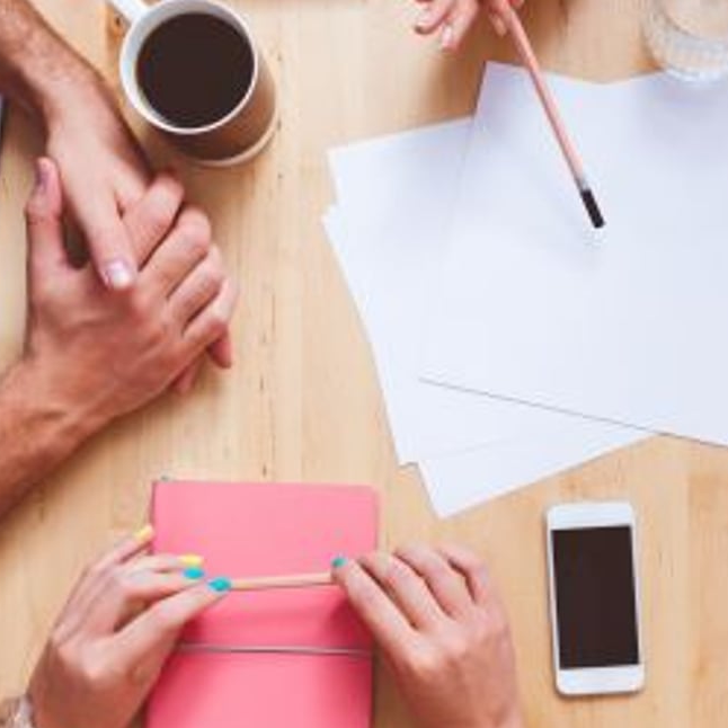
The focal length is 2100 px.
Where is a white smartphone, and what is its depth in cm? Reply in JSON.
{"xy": [595, 598], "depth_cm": 130.2}
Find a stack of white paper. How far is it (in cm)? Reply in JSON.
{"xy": [624, 293], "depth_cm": 131.3}
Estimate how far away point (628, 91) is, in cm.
132.0
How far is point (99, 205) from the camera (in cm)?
127.2
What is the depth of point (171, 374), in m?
1.29
